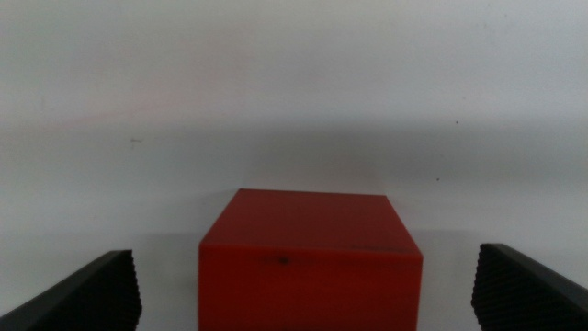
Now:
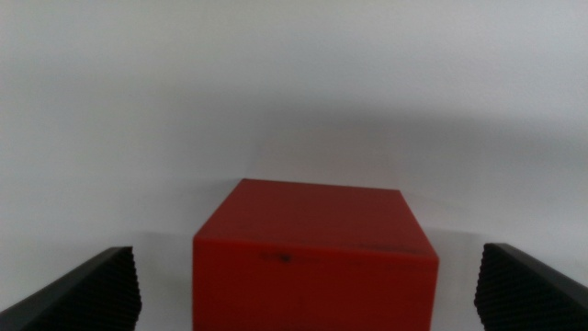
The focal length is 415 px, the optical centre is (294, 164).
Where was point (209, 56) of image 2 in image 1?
out of view
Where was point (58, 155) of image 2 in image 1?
out of view
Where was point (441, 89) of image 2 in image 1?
out of view
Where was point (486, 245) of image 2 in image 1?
on the gripper
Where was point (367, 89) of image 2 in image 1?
out of view
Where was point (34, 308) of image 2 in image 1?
on the gripper
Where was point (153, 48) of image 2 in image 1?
out of view
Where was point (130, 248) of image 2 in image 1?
on the gripper
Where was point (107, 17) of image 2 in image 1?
out of view
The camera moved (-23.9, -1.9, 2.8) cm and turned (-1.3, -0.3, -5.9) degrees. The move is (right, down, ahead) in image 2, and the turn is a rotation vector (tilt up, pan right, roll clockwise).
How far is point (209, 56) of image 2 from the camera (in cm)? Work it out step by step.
Match in image 1: out of view, so can't triangulate
Depth ~ 12.7 cm
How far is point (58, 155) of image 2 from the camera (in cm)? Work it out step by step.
Match in image 1: out of view, so can't triangulate
Depth ~ 13.7 cm
